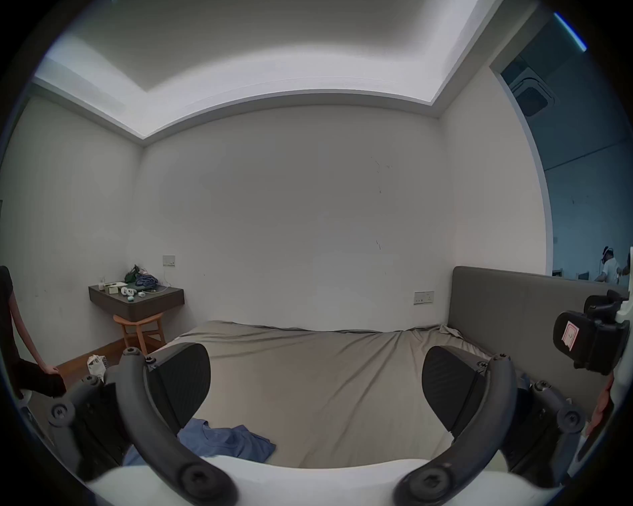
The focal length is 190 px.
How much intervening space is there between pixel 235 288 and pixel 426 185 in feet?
5.614

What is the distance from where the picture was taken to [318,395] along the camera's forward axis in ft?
2.079

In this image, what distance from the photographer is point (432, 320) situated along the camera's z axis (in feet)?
4.231

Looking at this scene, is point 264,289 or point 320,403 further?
point 264,289

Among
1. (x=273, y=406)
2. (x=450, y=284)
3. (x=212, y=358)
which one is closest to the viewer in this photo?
(x=273, y=406)

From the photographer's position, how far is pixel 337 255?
133.0cm

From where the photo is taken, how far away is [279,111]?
4.374 ft

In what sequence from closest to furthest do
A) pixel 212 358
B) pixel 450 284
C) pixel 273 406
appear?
pixel 273 406
pixel 212 358
pixel 450 284

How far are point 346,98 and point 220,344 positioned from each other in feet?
6.676

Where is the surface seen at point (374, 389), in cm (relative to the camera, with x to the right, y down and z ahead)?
(24.9, 59.1, 65.8)

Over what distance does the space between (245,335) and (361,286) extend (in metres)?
0.887

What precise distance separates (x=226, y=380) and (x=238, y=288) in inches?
31.33

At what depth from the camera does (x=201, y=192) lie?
4.541 feet

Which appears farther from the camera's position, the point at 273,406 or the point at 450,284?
the point at 450,284

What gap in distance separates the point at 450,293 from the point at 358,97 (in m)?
1.771

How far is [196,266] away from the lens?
1393 mm

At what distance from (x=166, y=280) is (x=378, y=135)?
7.427 ft

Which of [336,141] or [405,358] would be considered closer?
[405,358]

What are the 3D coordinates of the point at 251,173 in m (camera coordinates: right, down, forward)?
(-0.513, -0.623, 1.357)

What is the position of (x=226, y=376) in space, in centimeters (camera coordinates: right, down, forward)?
(-42.2, 57.5, 69.6)

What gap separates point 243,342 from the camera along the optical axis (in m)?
1.069

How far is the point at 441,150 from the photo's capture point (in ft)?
4.138

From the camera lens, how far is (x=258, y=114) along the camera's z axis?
134.4cm
